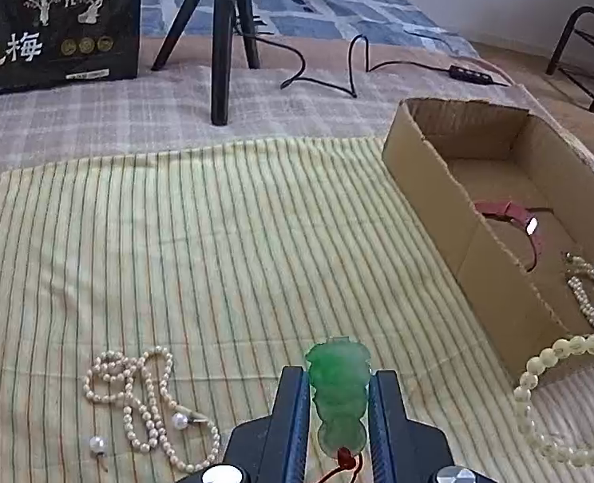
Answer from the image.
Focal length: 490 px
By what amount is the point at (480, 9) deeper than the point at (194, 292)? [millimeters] 1536 mm.
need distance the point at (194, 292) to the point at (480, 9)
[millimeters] 2031 mm.
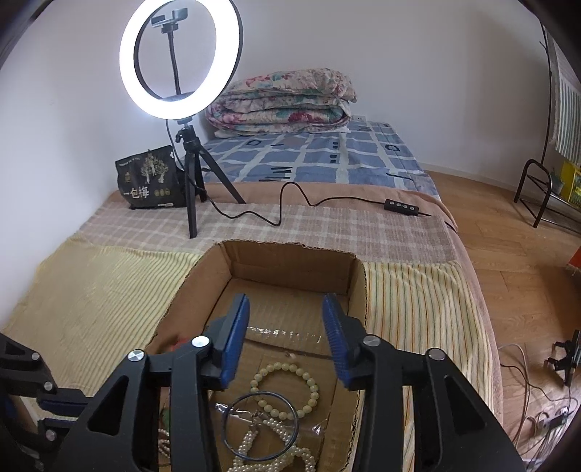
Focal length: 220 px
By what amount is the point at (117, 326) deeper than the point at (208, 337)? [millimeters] 156 mm.
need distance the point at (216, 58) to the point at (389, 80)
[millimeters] 1341 mm.
